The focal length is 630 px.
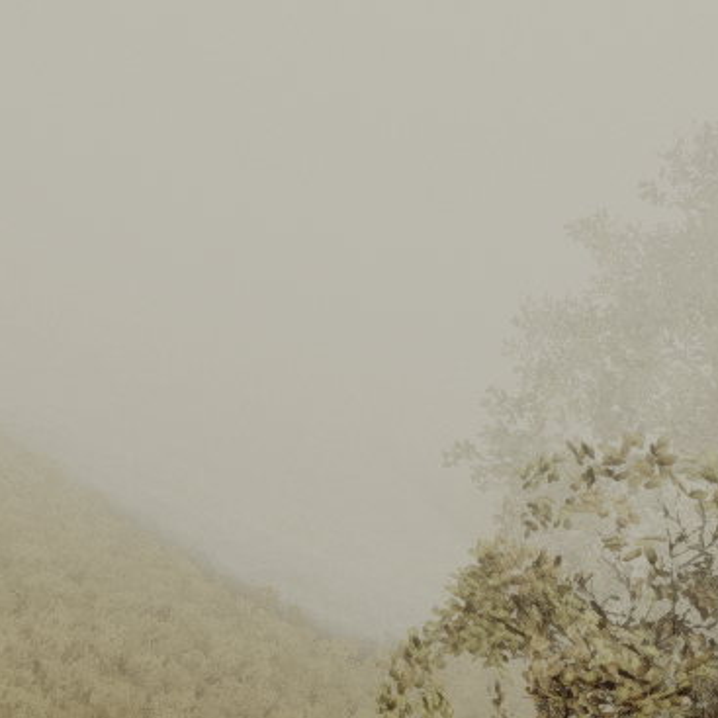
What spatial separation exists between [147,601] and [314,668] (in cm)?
339

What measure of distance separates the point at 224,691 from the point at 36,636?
3.14 metres

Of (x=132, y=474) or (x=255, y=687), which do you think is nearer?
(x=255, y=687)

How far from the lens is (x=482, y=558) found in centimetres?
464

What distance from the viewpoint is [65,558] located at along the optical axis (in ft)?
39.0

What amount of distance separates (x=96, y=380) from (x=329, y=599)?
28353 millimetres

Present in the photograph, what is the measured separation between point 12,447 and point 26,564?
860cm

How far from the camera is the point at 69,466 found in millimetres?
18556

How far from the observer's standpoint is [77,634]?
883 centimetres

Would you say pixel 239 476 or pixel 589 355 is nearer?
pixel 589 355

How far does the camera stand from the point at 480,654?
4505 mm

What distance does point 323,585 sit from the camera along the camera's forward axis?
688 inches

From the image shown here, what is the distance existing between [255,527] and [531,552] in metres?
17.7

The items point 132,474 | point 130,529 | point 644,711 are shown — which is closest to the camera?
point 644,711

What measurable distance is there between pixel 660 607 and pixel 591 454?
11.4 meters

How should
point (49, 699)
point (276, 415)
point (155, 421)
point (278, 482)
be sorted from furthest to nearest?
point (276, 415) → point (155, 421) → point (278, 482) → point (49, 699)

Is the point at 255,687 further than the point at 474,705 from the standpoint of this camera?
No

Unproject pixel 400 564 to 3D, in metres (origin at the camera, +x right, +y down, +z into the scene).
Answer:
(1.57, 8.21, 23.99)

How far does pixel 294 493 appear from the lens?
29.7 m

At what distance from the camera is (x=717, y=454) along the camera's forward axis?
3.29 metres
